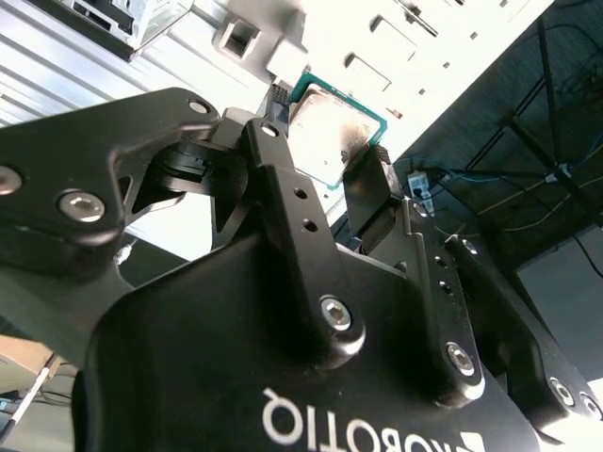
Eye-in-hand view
In this photo, of the cpu located at 332,127 and point 468,344, the one closer to the camera is point 468,344.
The camera sees point 75,257 at a depth of 6.3cm.
The segment joining the cpu located at 332,127 and point 79,180 has a length of 9.9cm.
For point 311,405 versus point 326,238, the deeper object is point 326,238.
The z-distance from the camera to point 39,301 is 6.2cm.
